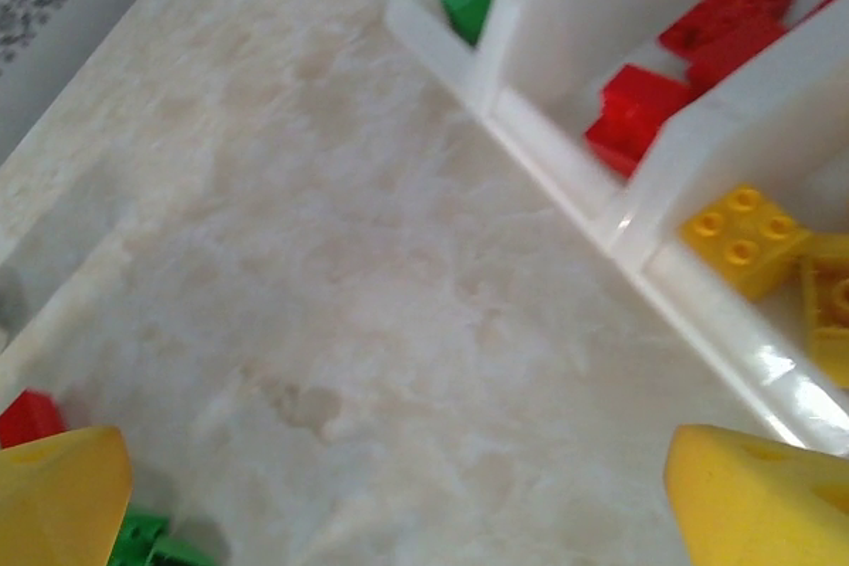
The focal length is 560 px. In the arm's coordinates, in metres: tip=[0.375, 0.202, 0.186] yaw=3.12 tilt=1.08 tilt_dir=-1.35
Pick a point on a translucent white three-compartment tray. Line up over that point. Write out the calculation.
Translucent white three-compartment tray: at (537, 132)
Where the gripper would land: (570, 542)
Gap right in the picture ≈ 0.022 m (measured parallel to the ground, though from here the point appears left of the landing spot)
Gap up in the picture ≈ 0.176 m
Picture right, in the arm's axes = (cos(yaw), sin(yaw)) = (cos(3.12), sin(3.12)) = (-1.000, 0.022)
Picture up, in the arm's axes = (-sin(yaw), cos(yaw)) = (-0.022, -1.000)
Move = gap right × picture right + gap up × picture up = 0.022 × (-1.000, 0.022) + 0.176 × (-0.022, -1.000) = (-0.026, -0.176) m
New position = tip + move = (0.375, 0.202) + (-0.026, -0.176) = (0.349, 0.026) m
Distance to move = √((-0.026)² + (-0.176)²) = 0.178 m
Lined up to begin with (within 0.02 m)? 0.178 ≥ 0.02, so no
